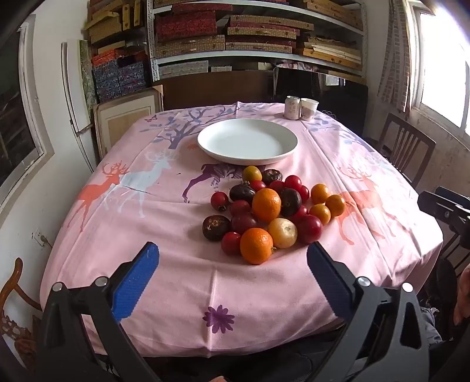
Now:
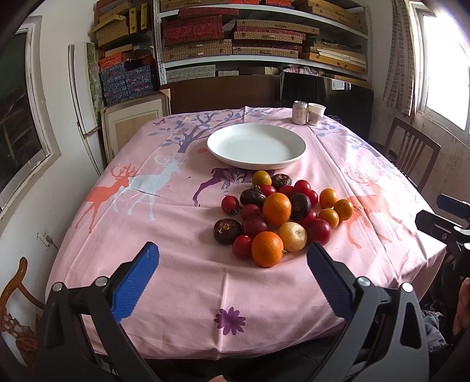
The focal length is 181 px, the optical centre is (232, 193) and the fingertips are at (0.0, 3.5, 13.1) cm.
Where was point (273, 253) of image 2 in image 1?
[262, 250]
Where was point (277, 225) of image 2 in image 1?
[266, 221]
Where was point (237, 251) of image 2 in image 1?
[226, 248]
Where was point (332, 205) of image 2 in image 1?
[323, 201]
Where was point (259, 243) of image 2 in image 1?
[247, 240]
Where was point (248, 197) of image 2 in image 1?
[237, 193]
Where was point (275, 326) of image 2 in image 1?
[264, 324]
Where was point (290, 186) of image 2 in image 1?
[281, 182]
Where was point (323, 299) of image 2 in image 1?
[314, 297]
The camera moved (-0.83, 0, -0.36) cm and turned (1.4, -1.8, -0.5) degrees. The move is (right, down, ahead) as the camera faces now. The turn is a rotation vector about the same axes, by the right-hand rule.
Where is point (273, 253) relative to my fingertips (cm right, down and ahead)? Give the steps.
Match in image 1: (262, 250)
Lens distortion: small
Without the rotation = (262, 250) rotated by (-1.4, 1.8, 0.5) degrees = (268, 256)
Disparity in x = 268 - 273 = -5 px, too small to triangulate
Estimated depth ≈ 20.2 cm
Right of the camera ≈ 4.9 cm
Down from the camera ≈ 7.1 cm
Offset = (right, down, depth) - fingertips = (4.9, 7.1, 20.2) - (0.0, 3.5, 13.1) = (4.9, 3.6, 7.1) cm
Between the fingers? no
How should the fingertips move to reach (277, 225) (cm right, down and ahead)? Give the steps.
Match in image 1: (266, 221)
Lens distortion: small
Without the rotation = (266, 221) rotated by (-1.4, 1.8, 0.5) degrees = (272, 226)
Disparity in x = 272 - 277 = -5 px, too small to triangulate
Estimated depth ≈ 24.6 cm
Right of the camera ≈ 6.3 cm
Down from the camera ≈ 4.4 cm
Offset = (right, down, depth) - fingertips = (6.3, 4.4, 24.6) - (0.0, 3.5, 13.1) = (6.3, 0.9, 11.5) cm
Between the fingers? no
